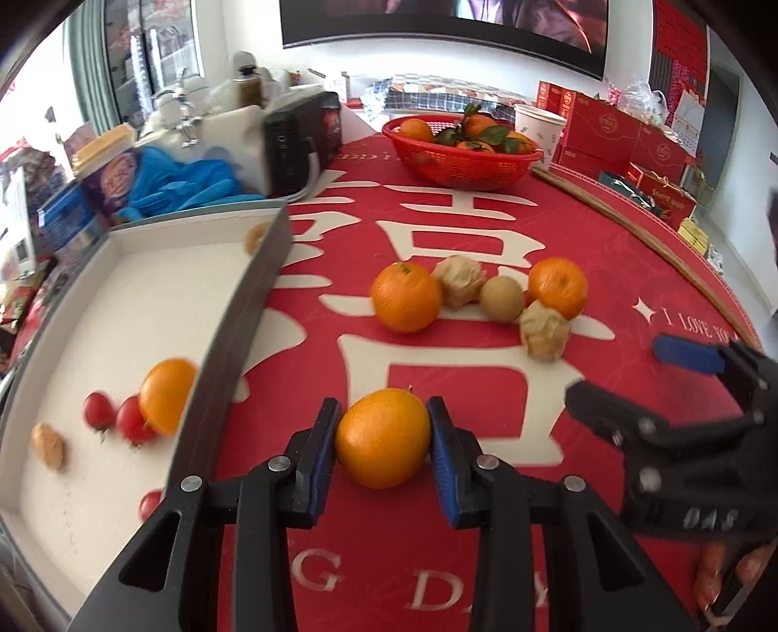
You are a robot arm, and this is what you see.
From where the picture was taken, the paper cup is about 25.8 centimetres away.
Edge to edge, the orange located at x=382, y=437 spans 3.7 centimetres.
